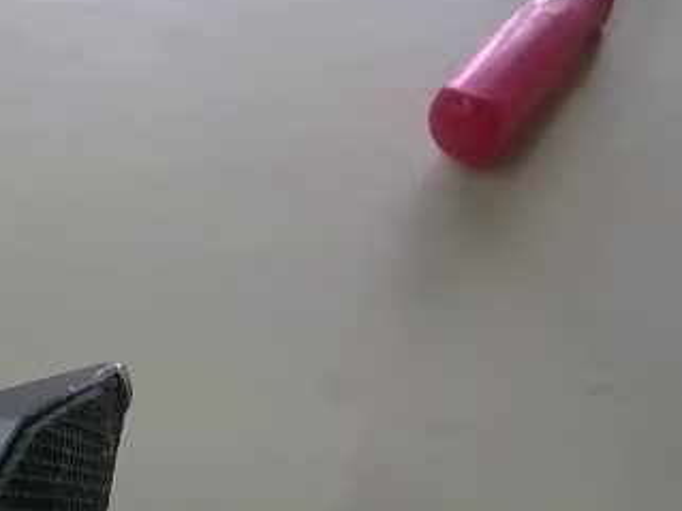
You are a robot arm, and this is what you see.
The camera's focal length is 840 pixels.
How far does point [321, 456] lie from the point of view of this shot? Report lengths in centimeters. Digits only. 16.4
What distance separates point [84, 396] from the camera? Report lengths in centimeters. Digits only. 8.8
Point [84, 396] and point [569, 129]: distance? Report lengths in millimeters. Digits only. 170
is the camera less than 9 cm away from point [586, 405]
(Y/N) N
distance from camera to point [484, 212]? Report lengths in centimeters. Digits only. 20.7
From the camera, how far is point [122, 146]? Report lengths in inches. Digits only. 9.0
